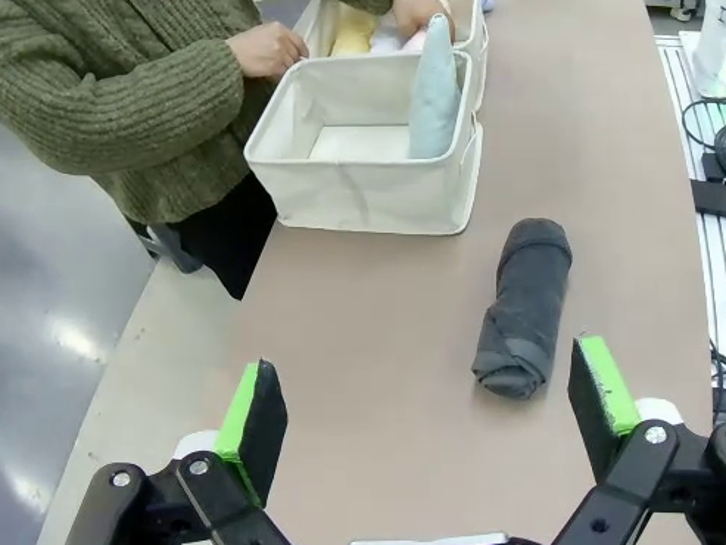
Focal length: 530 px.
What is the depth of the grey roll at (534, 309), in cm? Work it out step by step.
True size ≈ 7.5 cm
Endpoints: (493, 300), (561, 316)
Size in pixels = √((561 - 493)² + (316 - 300)²) = 70 px
Distance from the camera = focal length · true size / size in pixels = 530 · 7.5 / 70 = 56.8 cm
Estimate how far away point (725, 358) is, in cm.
60.8
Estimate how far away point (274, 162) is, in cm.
66.4
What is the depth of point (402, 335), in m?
0.624
